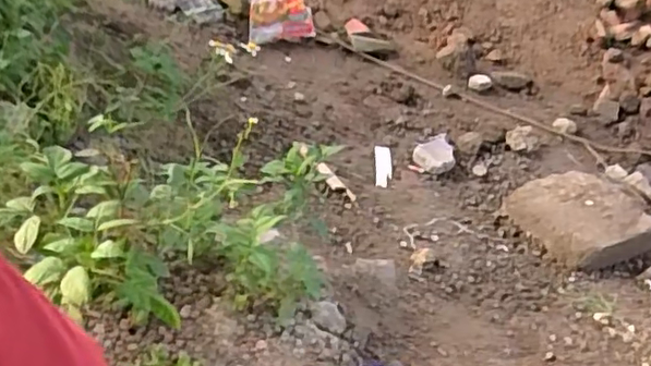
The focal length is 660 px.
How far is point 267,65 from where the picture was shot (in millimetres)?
1451

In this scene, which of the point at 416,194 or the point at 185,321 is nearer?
the point at 185,321

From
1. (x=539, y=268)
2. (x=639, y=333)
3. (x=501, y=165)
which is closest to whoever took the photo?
(x=639, y=333)

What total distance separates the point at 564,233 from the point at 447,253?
208mm

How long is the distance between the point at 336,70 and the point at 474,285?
2.134 ft

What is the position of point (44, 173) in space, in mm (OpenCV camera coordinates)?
(-294, -10, 707)

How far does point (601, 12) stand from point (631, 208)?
2.728ft

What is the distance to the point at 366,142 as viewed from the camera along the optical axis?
1338 mm

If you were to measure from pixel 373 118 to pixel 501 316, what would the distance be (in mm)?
575

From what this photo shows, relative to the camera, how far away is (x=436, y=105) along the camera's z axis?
1.455 meters

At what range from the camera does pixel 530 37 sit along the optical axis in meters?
1.698

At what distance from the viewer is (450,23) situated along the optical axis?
1.679m

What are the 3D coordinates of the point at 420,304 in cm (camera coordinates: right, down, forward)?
(14.1, 18.0, 97.6)

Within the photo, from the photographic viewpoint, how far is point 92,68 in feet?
3.736

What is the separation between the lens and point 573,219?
3.712 feet

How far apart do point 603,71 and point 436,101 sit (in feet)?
1.539

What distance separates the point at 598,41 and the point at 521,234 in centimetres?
78.4

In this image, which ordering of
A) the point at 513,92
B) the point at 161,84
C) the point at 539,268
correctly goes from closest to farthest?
the point at 539,268 → the point at 161,84 → the point at 513,92

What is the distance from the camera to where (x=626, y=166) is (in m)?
1.375

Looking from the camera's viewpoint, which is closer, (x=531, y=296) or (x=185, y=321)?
(x=185, y=321)

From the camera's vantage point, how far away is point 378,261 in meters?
1.030

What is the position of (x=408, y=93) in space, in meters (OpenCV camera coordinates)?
(0.185, -0.201, 1.468)

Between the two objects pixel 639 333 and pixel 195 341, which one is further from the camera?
pixel 639 333
